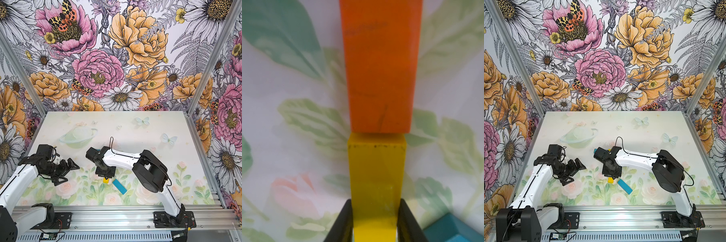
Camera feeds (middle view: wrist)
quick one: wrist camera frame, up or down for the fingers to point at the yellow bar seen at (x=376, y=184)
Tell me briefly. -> Direction: up.
